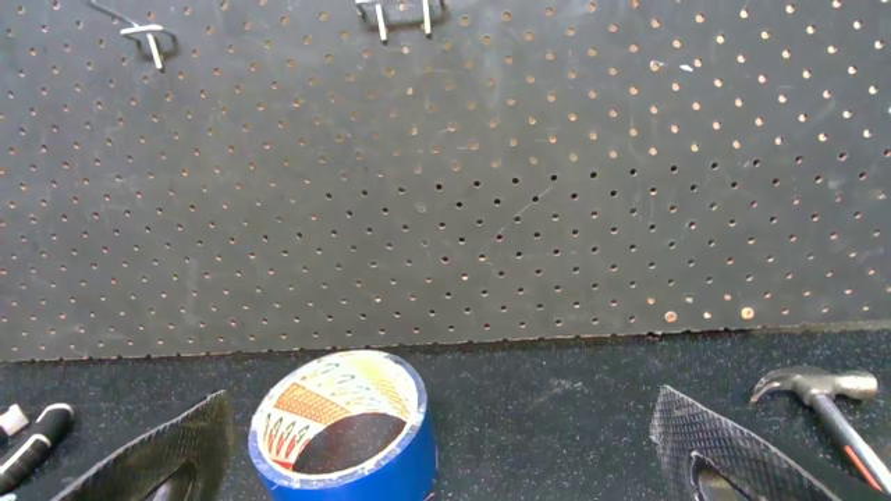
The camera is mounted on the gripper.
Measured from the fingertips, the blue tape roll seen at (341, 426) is 212 millimeters away.
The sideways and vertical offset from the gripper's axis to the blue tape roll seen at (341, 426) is 67 millimeters left and 157 millimeters down.
